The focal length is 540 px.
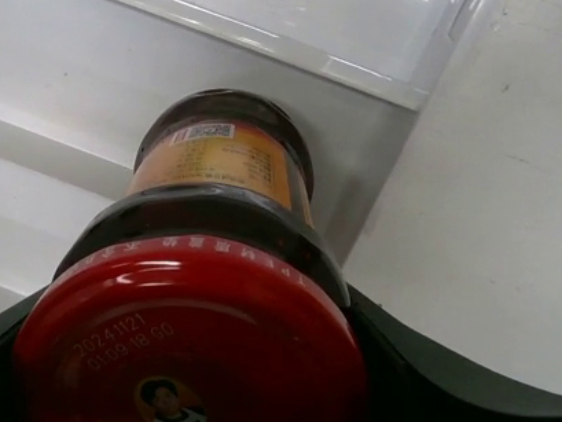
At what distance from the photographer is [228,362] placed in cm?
9.1

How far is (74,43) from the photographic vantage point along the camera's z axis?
0.734 ft

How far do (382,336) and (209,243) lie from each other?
37mm

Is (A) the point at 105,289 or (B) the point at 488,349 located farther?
(B) the point at 488,349

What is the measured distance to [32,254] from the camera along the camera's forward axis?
27.8 cm

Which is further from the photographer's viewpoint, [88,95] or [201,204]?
[88,95]

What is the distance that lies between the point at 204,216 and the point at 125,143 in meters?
0.154

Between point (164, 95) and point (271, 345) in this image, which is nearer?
point (271, 345)

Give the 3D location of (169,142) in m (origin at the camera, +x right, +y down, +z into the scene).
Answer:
(-0.032, -0.019, 0.151)

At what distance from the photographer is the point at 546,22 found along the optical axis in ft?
0.689

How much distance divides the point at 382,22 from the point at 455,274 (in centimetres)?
12.1

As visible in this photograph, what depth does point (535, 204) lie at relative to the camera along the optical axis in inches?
9.50

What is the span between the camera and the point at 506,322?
0.881ft

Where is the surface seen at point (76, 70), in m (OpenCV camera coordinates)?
(-0.090, -0.061, 0.229)

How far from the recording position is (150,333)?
0.089m

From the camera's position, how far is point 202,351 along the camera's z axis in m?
0.090

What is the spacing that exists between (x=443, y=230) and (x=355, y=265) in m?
0.043

